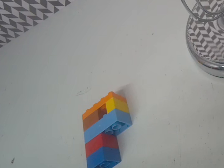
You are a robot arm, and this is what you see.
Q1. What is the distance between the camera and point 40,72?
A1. 22 in.

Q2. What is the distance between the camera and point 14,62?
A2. 28 in.

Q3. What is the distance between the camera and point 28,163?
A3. 18 in.

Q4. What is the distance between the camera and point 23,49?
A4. 27 in.

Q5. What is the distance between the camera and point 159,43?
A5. 13 in.

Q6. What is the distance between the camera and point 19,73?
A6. 25 in.

